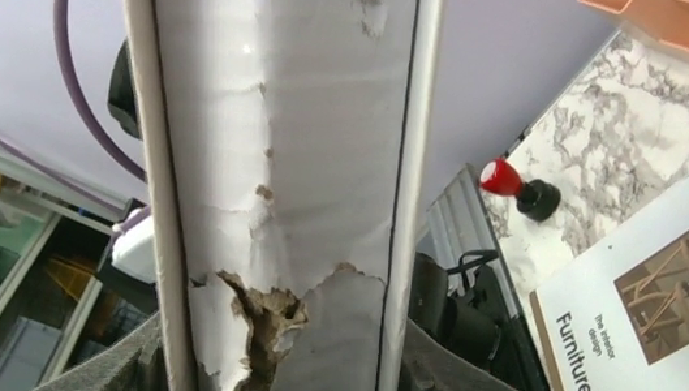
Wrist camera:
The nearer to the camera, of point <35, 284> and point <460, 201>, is point <460, 201>.
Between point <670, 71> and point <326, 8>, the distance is 22.2 inches.
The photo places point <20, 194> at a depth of 100.9 inches.
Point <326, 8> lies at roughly 2.8 inches from the camera.
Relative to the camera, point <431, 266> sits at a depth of 21.1 inches.
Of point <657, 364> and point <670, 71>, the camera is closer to point <657, 364>.
